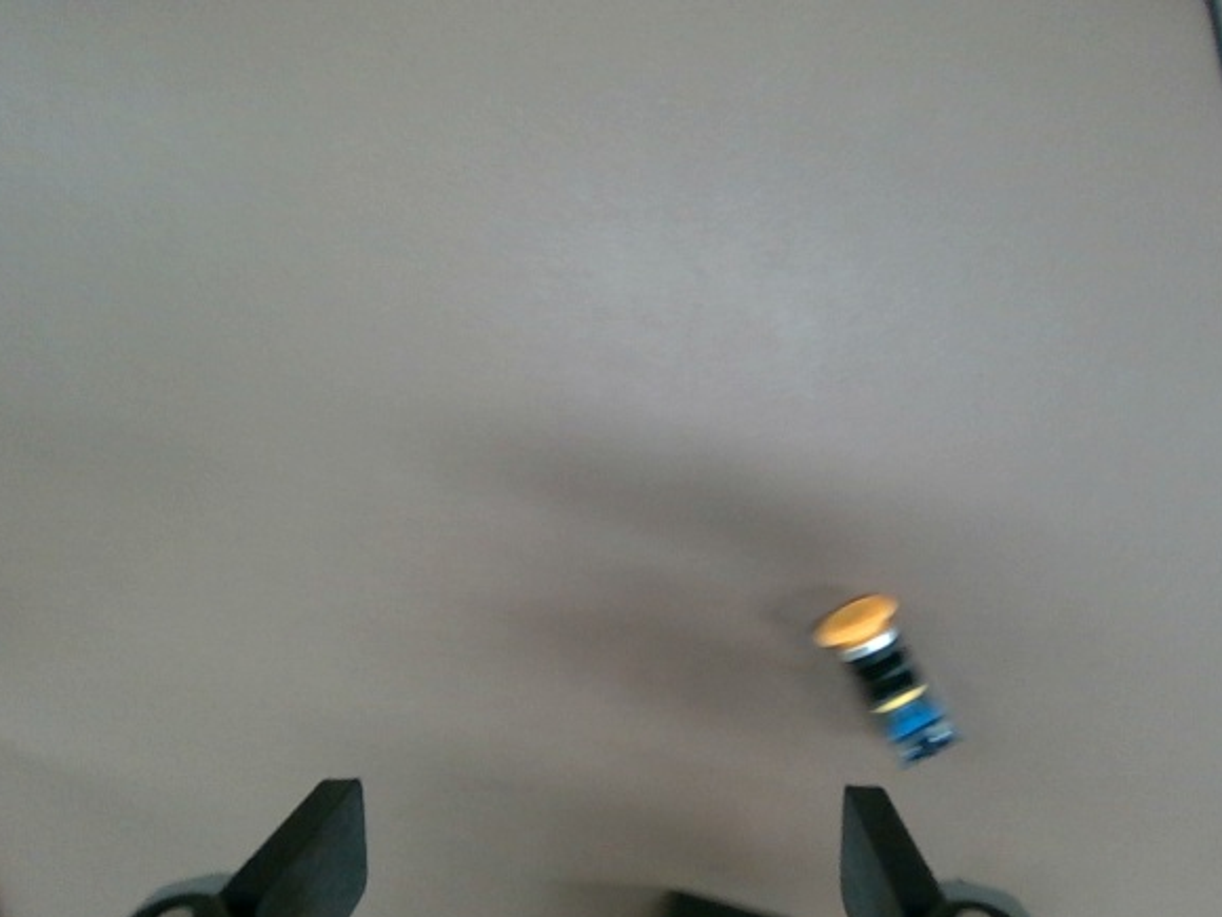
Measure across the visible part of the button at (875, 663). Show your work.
True span ≈ 8.6 cm
Edges: (845, 602), (923, 757)
Span in pixels = √((923 - 845)² + (757 - 602)²) = 174 px
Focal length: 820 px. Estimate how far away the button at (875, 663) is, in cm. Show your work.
Depth = focal length × true span / span in pixels = 820 × 8.6 / 174 = 40.5 cm
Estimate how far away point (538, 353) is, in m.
0.413
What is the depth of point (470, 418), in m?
0.421
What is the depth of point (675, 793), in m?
0.448
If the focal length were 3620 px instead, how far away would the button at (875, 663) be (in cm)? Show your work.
Depth = focal length × true span / span in pixels = 3620 × 8.6 / 174 = 178.9 cm
